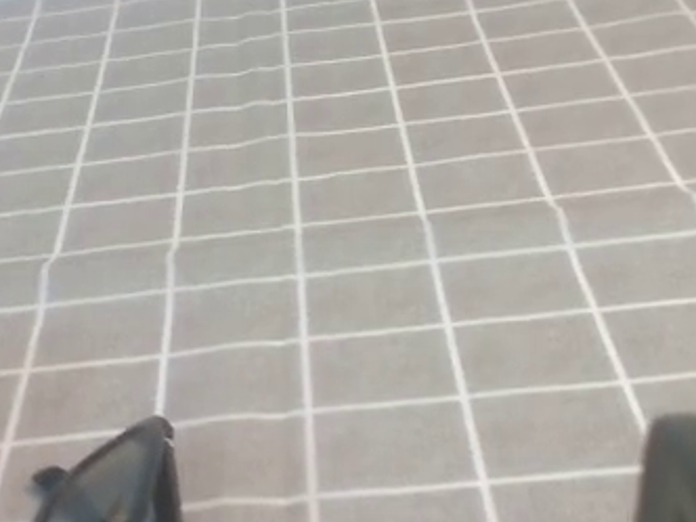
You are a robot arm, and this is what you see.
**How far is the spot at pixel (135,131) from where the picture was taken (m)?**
0.583 m

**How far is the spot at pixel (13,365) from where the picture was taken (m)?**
0.429 m

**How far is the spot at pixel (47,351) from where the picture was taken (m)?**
0.435 m

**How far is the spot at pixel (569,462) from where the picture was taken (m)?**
0.370 m

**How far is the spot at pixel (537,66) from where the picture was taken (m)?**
0.602 m

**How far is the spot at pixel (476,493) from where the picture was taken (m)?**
0.361 m

